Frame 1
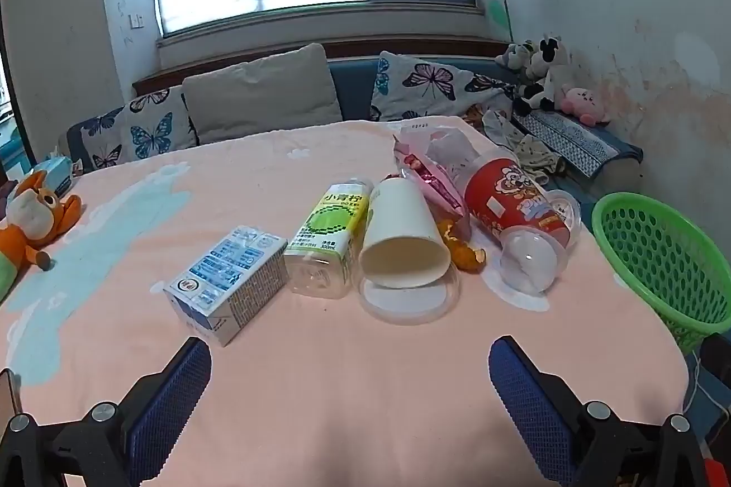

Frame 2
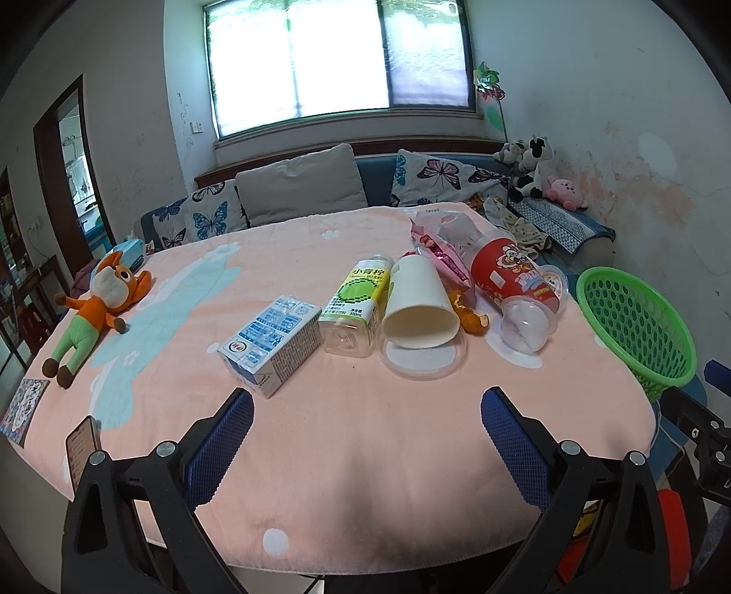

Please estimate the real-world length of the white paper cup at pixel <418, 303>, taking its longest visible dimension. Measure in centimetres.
approx. 9.6 cm
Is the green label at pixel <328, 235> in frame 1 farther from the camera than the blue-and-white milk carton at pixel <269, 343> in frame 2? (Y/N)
Y
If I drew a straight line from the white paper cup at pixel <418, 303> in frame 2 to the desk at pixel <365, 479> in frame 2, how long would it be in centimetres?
approx. 15.3 cm
